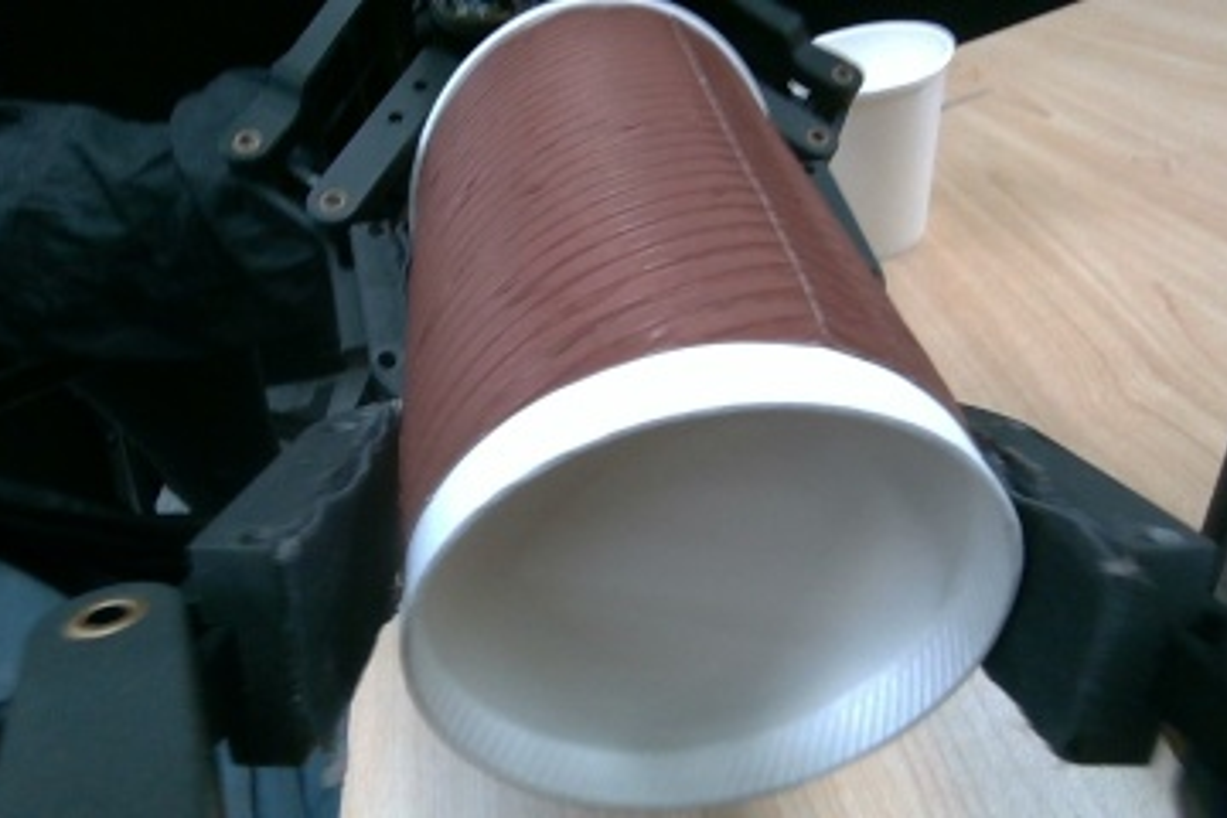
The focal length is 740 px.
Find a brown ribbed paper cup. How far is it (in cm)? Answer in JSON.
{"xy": [714, 570], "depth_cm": 7.5}
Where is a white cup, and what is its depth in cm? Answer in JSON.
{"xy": [884, 161], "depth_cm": 32.6}
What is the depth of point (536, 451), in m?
0.060
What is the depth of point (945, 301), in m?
0.330
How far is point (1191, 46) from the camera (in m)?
0.421
